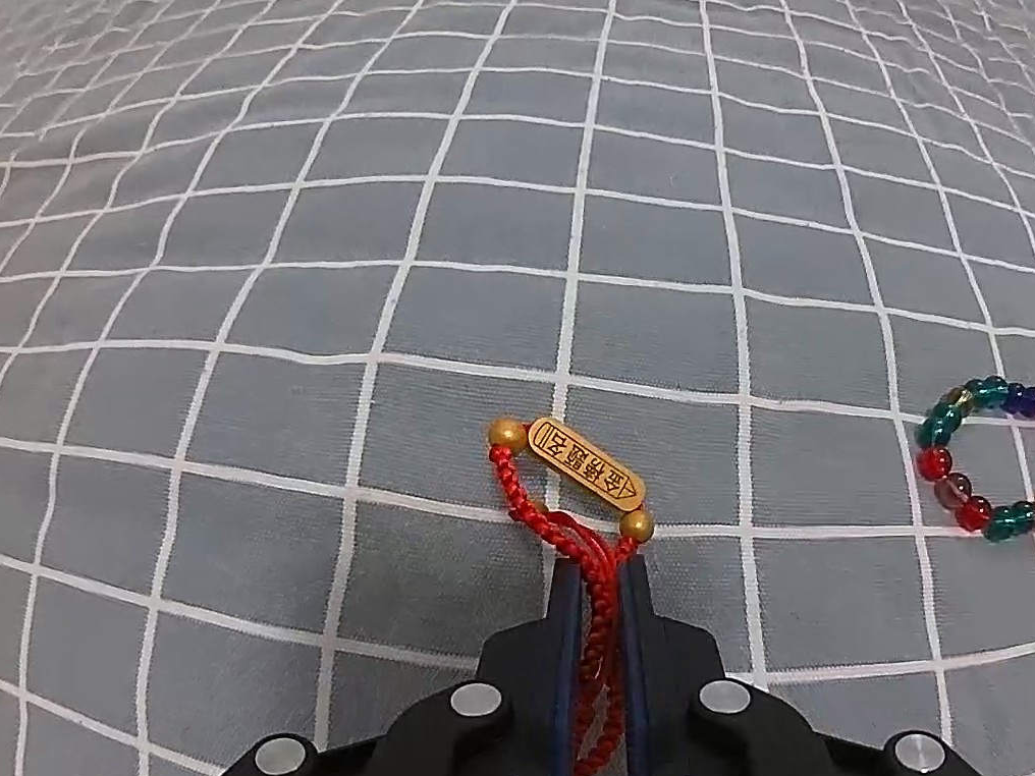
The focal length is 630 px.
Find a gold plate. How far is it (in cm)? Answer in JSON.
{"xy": [551, 441], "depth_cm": 14.4}
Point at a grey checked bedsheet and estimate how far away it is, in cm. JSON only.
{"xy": [393, 115], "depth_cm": 20.7}
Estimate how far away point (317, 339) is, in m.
0.16
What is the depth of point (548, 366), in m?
0.16
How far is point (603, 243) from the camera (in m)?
0.18
